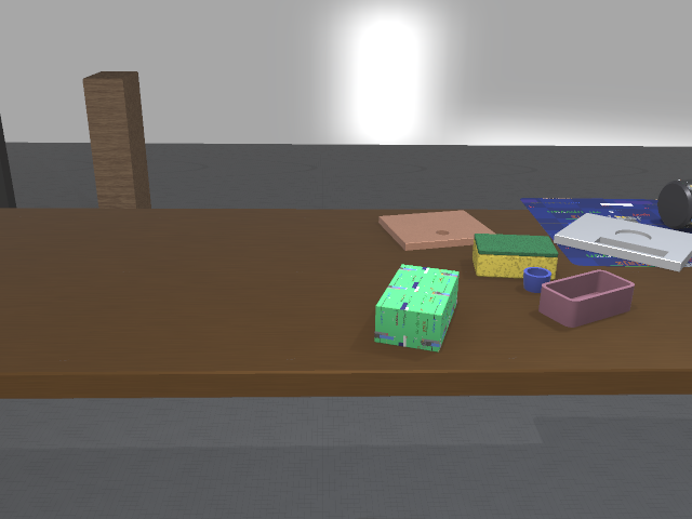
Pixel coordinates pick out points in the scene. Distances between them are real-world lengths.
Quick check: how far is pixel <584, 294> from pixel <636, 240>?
~224 millimetres

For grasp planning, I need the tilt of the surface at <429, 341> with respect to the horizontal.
~90°

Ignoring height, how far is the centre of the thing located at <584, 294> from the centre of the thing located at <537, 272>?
~71 millimetres

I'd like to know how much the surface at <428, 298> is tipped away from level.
~0°

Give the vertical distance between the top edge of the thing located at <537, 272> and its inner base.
~19 millimetres

